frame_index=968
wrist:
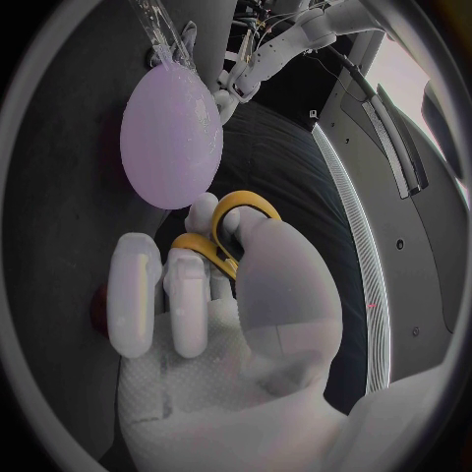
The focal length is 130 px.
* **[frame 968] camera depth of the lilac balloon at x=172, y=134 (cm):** 11.7
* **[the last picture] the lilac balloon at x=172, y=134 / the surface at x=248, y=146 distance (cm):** 130.2
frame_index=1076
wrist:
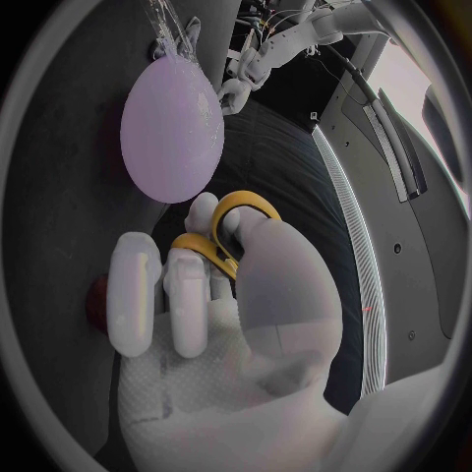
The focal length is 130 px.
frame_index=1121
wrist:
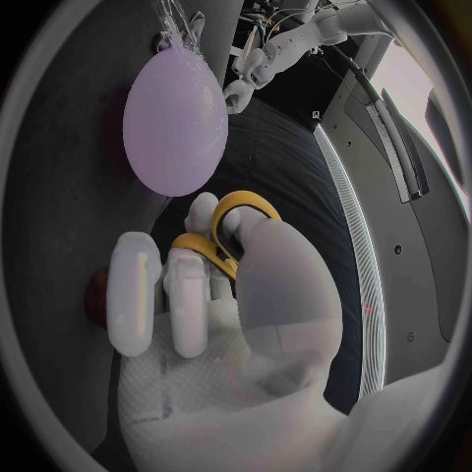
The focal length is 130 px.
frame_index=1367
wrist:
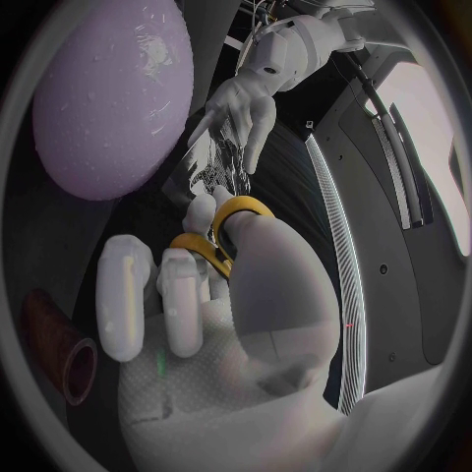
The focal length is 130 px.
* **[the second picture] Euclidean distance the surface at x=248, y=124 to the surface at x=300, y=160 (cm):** 75.0
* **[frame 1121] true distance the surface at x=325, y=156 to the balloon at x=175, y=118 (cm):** 246.1
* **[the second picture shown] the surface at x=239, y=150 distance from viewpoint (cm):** 113.8
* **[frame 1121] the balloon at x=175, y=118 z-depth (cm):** 10.9
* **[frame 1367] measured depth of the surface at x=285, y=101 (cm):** 183.1
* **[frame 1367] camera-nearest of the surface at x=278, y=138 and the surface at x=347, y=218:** surface at x=347, y=218
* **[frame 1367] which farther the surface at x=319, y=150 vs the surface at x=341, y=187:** surface at x=319, y=150
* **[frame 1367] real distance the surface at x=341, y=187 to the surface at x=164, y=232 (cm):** 192.6
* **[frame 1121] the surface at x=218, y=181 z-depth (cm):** 89.4
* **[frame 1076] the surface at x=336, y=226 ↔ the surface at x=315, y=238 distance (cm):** 46.6
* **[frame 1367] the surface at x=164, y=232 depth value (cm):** 57.8
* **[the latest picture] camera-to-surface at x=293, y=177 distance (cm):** 134.3
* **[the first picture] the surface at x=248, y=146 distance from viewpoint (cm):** 122.8
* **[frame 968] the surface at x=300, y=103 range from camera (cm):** 183.7
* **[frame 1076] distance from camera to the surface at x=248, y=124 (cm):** 144.1
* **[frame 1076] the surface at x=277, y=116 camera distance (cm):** 192.5
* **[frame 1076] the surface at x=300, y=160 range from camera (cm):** 143.9
